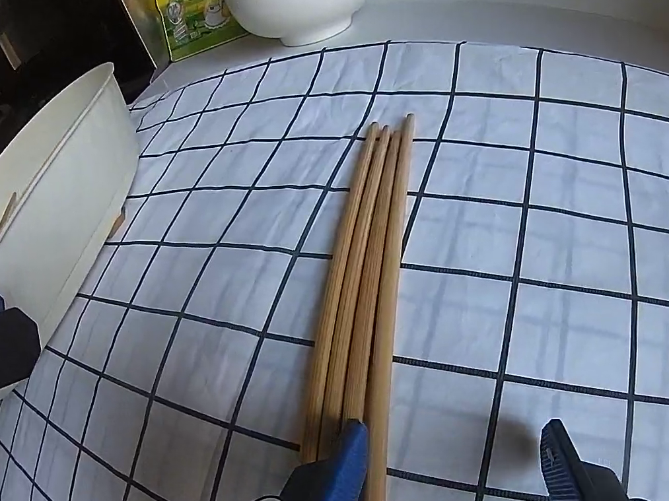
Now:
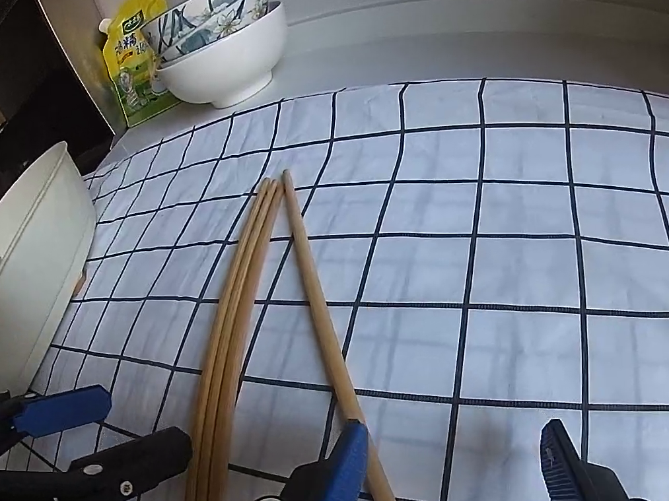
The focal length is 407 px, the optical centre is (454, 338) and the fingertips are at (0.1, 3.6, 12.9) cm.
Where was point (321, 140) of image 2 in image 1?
[439, 91]
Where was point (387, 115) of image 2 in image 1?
[521, 78]
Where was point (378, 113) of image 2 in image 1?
[511, 74]
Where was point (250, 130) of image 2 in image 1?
[347, 68]
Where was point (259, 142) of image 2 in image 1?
[359, 83]
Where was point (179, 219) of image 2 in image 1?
[257, 157]
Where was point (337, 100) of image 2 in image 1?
[461, 52]
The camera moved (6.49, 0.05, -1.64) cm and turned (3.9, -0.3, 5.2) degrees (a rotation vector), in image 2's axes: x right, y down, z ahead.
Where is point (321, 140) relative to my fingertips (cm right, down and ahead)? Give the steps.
Match in image 1: (439, 91)
Lens distortion: too large to triangulate
Depth ≈ 22.7 cm
Right of the camera ≈ -8.5 cm
Down from the camera ≈ -12.6 cm
Offset = (right, down, depth) - fingertips = (-8.5, -12.6, 22.7) - (0.1, 3.6, 12.9) = (-8.6, -16.2, 9.8) cm
Between the fingers? no
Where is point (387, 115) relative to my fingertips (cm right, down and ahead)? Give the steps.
Match in image 1: (521, 78)
Lens distortion: too large to triangulate
Depth ≈ 21.5 cm
Right of the camera ≈ -4.0 cm
Down from the camera ≈ -13.4 cm
Offset = (right, down, depth) - fingertips = (-4.0, -13.4, 21.5) - (0.1, 3.6, 12.9) = (-4.1, -17.0, 8.6) cm
Between the fingers? no
